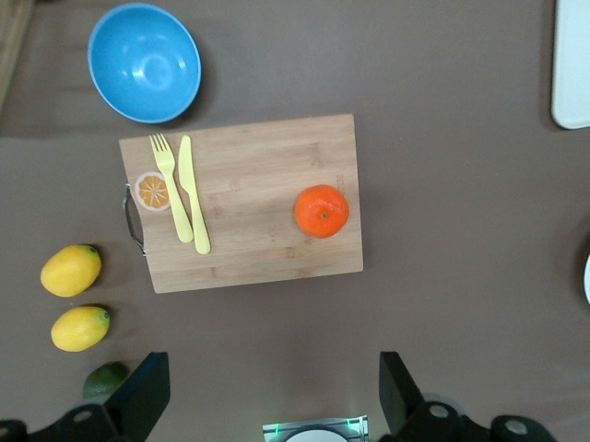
Side to side, the width of the orange at (320, 206) is about 7.3 cm.
